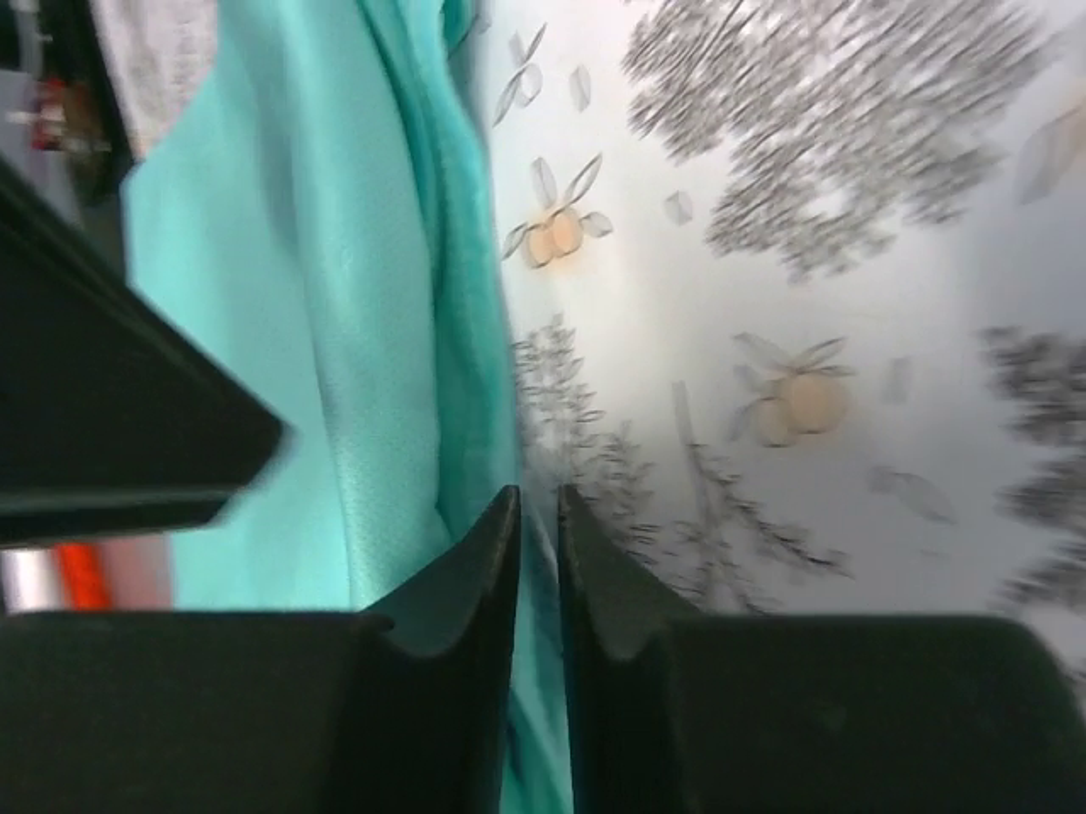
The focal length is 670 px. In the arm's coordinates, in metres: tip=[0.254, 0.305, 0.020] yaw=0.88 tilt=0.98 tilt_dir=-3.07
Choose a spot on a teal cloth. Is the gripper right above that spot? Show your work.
Teal cloth: at (311, 236)
Spot straight below the gripper: (537, 500)
Error right in the image: about -0.026 m
Error up in the image: about 0.056 m
Image right, in the arm's axes = (cos(yaw), sin(yaw)) = (cos(0.88), sin(0.88)) = (0.637, 0.771)
Image up, in the arm's axes = (-sin(yaw), cos(yaw)) = (-0.771, 0.637)
Move = error right * image right + error up * image up = -0.026 * (0.637, 0.771) + 0.056 * (-0.771, 0.637) = (-0.060, 0.016) m
New position = tip + move = (0.254, 0.305) + (-0.060, 0.016) = (0.194, 0.321) m
Distance to move = sqrt((-0.060)^2 + 0.016^2) = 0.062 m
Lined up (within 0.02 m)? 0.062 >= 0.02, so no
